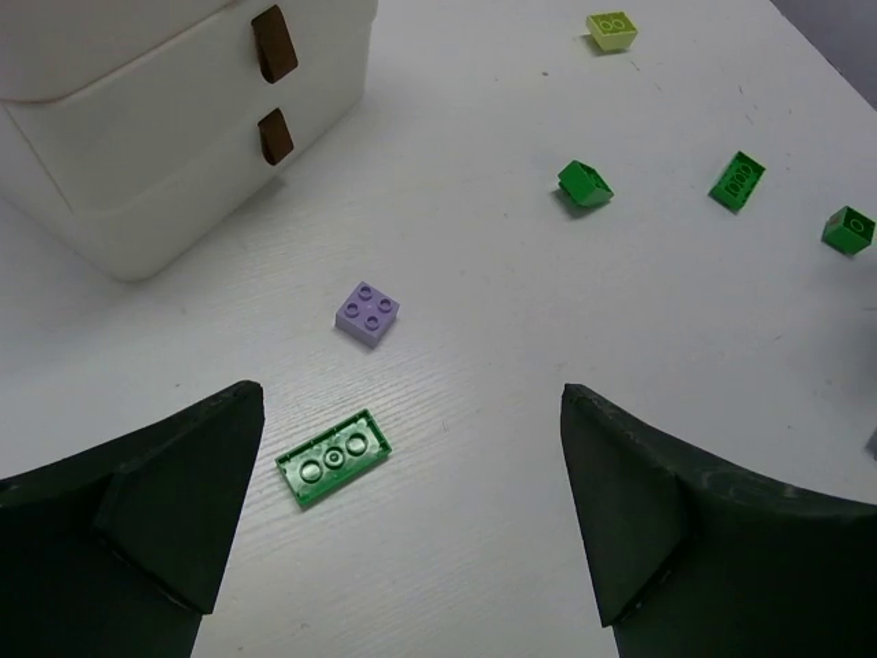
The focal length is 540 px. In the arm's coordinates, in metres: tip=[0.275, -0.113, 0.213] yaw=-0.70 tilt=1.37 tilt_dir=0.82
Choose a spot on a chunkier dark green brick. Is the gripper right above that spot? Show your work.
Chunkier dark green brick: at (348, 448)
Going straight down, the gripper lands at: (350, 512)
Error right in the image ≈ -0.005 m
Error up in the image ≈ 0.035 m
Image right, in the arm's axes = (cos(yaw), sin(yaw)) = (cos(-0.70), sin(-0.70)) = (0.765, -0.644)
Image up, in the arm's axes = (-sin(yaw), cos(yaw)) = (0.644, 0.765)
Move = error right · image right + error up · image up = -0.005 · (0.765, -0.644) + 0.035 · (0.644, 0.765) = (0.019, 0.030) m
Target = tip + move = (0.275, -0.113) + (0.019, 0.030) = (0.294, -0.083) m
Distance to move = √(0.019² + 0.030²) = 0.036 m
Lined up (within 0.02 m)? 0.036 ≥ 0.02, so no
